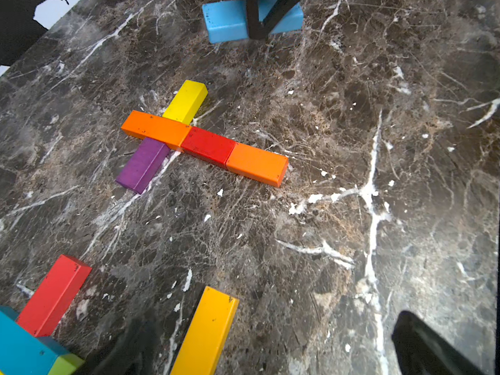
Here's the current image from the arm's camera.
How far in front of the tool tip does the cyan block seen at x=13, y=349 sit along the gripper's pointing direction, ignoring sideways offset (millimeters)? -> 61 mm
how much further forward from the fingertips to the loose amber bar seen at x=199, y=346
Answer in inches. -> 2.1 in
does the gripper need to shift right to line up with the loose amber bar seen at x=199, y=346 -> Nope
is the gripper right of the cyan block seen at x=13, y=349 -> Yep
